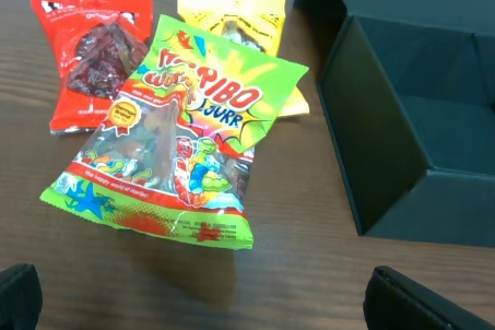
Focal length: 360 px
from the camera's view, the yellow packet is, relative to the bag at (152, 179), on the right.
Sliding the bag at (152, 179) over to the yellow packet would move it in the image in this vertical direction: up.
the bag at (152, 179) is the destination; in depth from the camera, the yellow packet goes closer
